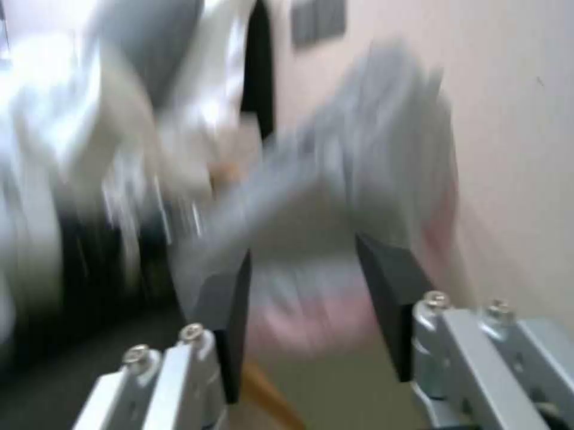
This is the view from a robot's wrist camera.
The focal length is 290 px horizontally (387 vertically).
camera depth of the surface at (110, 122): 47.4 cm.
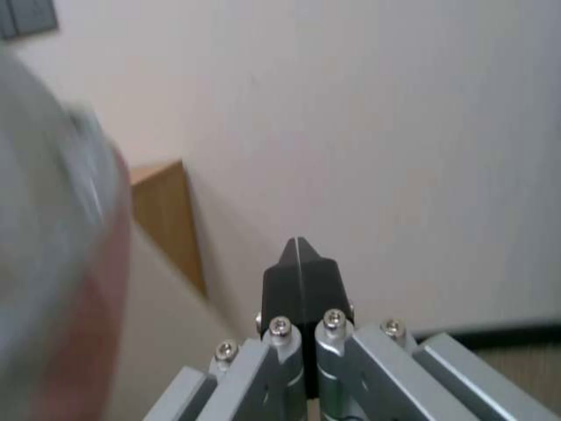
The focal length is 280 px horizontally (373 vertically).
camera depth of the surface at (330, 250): 65.8 cm.
